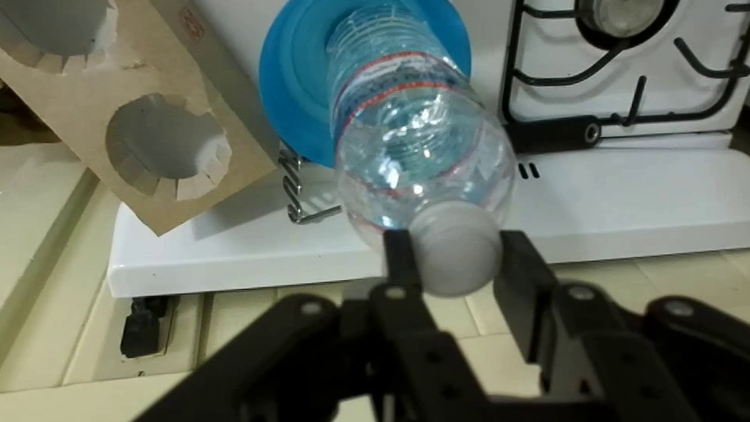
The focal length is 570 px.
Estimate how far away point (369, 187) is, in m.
0.182
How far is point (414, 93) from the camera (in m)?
0.193
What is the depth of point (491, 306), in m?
0.484
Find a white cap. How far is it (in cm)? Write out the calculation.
Position in the image: (453, 230)
Opposite edges: (448, 202), (468, 293)
Size in pixels = √((468 − 448)² + (293 − 202)²) = 93 px
Physical size ≈ 2.6 cm
Distance = focal length × physical size / size in pixels = 570 × 2.6 / 93 = 15.9 cm
